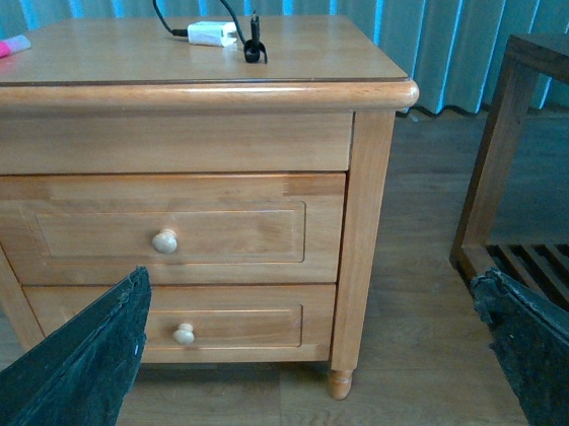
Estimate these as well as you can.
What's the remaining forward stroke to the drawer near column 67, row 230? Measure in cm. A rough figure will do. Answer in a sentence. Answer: The approach depth from the fingertips to the drawer near column 67, row 230 is about 27 centimetres.
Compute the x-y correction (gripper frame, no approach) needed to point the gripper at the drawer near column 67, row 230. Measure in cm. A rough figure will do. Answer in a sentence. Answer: To line the gripper up with the drawer near column 67, row 230 in its own frame, it should move 23 centimetres left and 19 centimetres down.
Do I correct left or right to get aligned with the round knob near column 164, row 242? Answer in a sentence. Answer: The side of the gripper that the round knob near column 164, row 242 is on is the left.
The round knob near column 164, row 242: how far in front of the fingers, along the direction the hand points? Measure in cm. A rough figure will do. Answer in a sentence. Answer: The approach-axis offset between the TCP and the round knob near column 164, row 242 is 26 centimetres.
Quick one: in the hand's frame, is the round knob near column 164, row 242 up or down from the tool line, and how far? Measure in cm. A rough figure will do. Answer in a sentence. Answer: The up/down offset of the round knob near column 164, row 242 from the tool axis, in the gripper's own frame, is 19 centimetres down.
